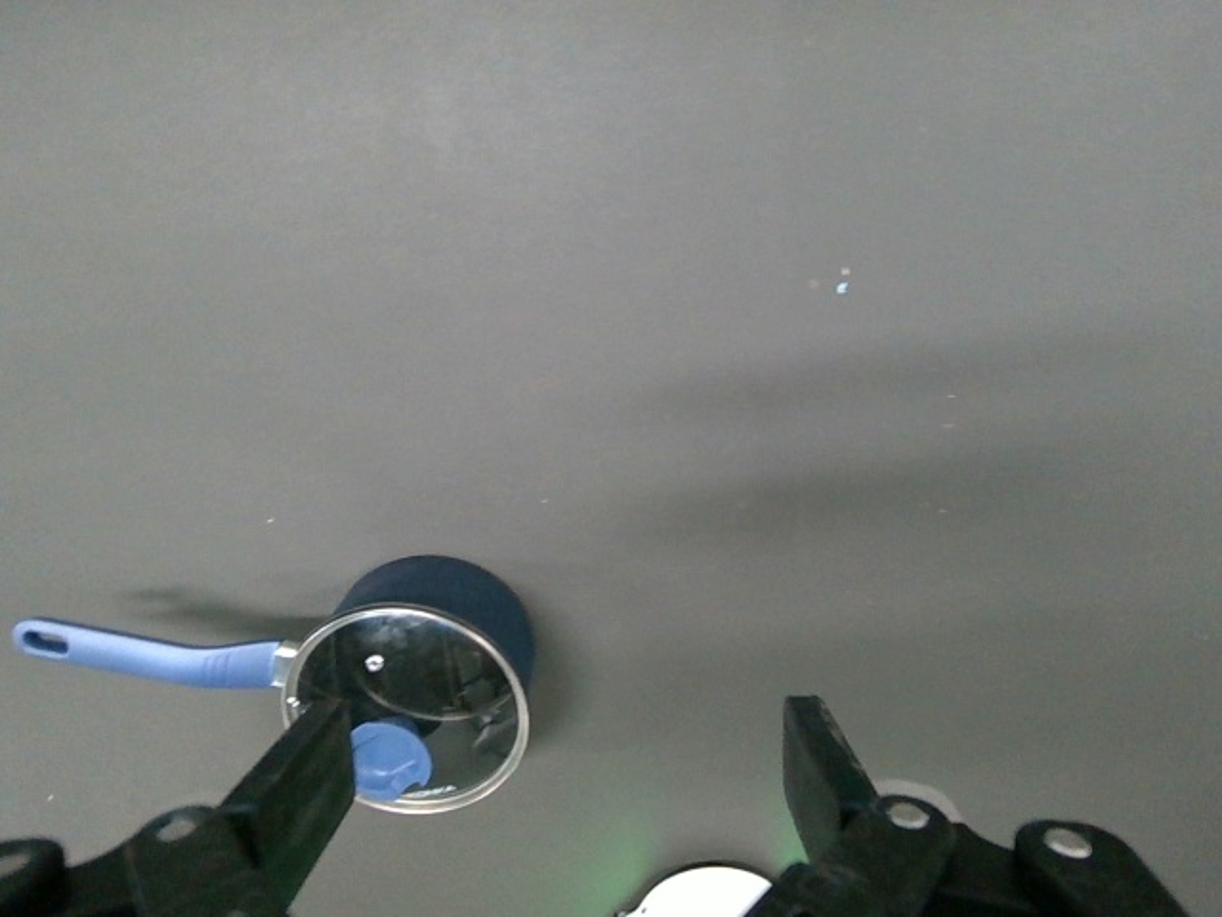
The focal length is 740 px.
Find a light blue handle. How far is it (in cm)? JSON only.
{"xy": [243, 663], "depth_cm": 52.3}
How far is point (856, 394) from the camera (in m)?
0.52
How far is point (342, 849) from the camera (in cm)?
67.2
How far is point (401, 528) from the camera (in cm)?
56.0
